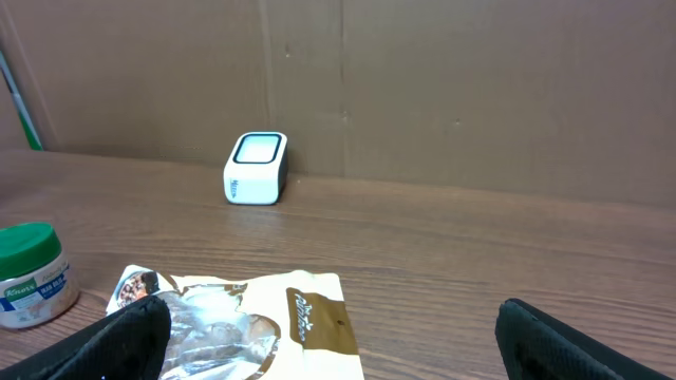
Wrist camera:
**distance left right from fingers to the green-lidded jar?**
282 millimeters to the left

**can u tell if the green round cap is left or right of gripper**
left

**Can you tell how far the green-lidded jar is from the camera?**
322 millimeters

